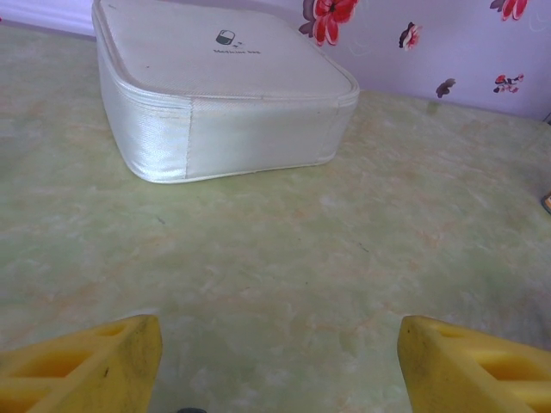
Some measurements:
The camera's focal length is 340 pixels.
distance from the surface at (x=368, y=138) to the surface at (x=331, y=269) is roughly 25.9 centimeters
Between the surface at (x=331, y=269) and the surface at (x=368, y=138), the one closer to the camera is the surface at (x=331, y=269).
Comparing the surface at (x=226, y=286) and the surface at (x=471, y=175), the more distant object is the surface at (x=471, y=175).
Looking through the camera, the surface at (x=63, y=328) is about 21.3 centimeters away.
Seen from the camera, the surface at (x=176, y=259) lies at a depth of 26.9 centimeters.
